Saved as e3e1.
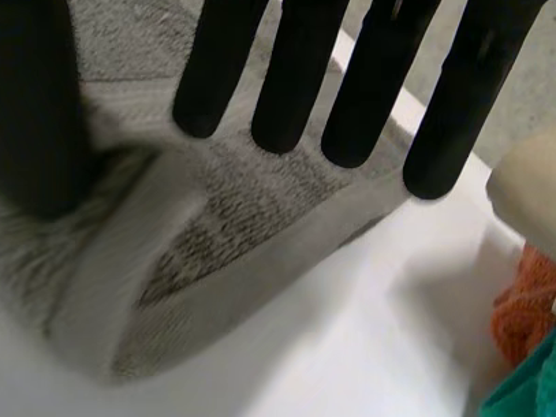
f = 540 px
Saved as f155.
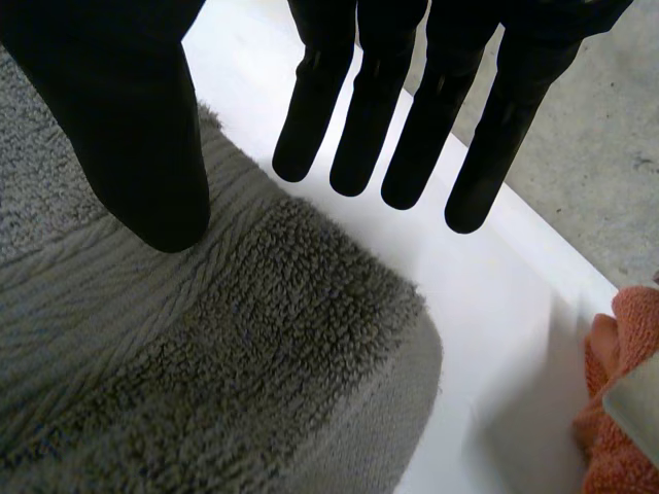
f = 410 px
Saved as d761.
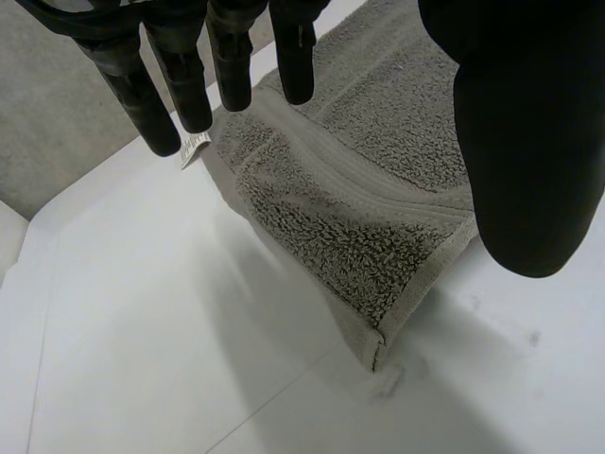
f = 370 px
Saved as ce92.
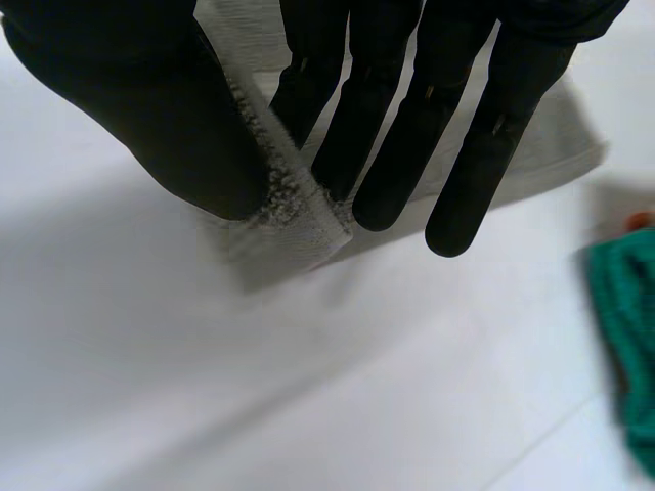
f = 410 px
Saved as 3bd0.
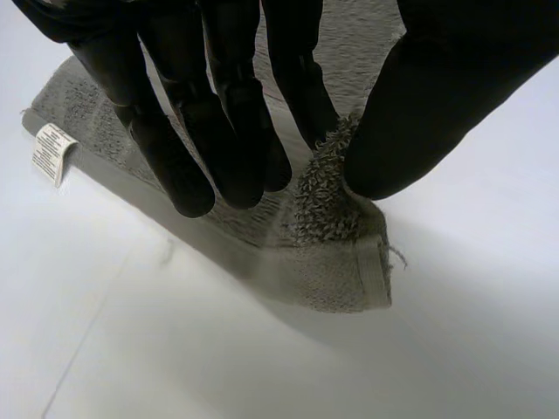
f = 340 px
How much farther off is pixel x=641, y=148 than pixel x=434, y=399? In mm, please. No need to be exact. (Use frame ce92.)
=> 127 mm
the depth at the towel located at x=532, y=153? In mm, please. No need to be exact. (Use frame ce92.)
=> 307 mm
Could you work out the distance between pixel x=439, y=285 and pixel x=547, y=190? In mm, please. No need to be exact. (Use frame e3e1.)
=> 103 mm
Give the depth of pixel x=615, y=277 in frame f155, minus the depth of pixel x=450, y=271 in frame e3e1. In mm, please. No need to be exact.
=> 185 mm
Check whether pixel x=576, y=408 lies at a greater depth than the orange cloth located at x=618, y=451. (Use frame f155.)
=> Yep
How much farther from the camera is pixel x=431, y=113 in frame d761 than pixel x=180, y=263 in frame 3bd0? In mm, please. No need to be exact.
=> 45 mm
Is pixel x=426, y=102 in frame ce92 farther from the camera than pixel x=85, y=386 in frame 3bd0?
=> Nope
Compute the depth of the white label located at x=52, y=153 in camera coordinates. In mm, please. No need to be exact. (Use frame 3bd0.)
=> 289 mm
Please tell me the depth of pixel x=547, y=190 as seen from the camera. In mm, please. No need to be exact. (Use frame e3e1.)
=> 172 mm
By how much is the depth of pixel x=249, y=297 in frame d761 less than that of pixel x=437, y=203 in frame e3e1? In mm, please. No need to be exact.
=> 130 mm
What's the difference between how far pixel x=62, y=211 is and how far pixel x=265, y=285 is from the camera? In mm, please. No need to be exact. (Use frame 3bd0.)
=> 76 mm
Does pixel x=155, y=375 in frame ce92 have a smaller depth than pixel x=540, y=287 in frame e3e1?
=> Yep
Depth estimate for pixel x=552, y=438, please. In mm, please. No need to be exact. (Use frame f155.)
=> 183 mm
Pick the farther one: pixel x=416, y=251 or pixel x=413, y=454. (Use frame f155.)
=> Pixel x=416, y=251
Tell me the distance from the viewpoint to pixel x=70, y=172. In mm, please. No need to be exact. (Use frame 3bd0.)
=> 279 mm
